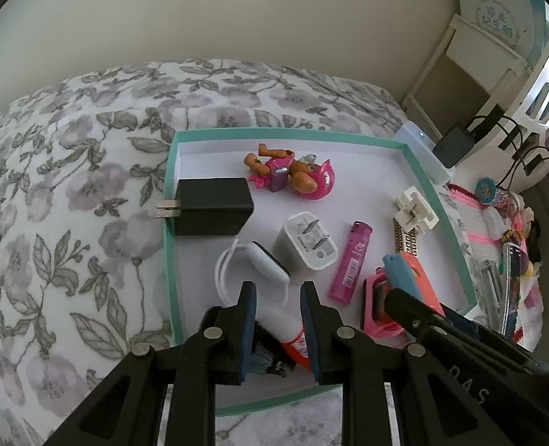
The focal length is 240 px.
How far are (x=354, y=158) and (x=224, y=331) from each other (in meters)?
0.253

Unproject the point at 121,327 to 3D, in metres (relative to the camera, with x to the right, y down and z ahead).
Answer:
(-0.117, 0.079, 0.139)

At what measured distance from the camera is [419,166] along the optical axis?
262 mm

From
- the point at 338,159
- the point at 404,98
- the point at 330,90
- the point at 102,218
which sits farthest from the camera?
the point at 404,98

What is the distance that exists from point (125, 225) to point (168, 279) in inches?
3.18

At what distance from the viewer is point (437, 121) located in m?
0.499

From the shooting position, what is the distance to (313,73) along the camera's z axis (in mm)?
376

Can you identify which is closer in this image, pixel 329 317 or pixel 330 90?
pixel 329 317

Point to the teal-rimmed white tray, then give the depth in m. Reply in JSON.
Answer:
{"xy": [373, 172], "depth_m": 0.269}

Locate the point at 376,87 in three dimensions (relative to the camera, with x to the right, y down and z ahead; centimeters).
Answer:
(22.0, -29.7, 41.7)

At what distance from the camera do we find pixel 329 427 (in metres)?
0.132

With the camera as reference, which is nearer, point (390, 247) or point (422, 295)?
point (422, 295)

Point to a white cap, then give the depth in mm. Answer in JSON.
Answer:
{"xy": [282, 323], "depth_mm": 134}

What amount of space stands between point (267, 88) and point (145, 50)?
26.1 cm

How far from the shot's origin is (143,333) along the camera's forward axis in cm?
14.2

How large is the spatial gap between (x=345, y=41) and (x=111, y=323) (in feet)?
1.870

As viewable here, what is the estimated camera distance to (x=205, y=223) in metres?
0.160

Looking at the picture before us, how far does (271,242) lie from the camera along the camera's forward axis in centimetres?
19.6

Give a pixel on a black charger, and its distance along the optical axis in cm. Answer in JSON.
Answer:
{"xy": [214, 213], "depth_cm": 15.3}

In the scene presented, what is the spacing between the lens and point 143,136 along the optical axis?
226mm
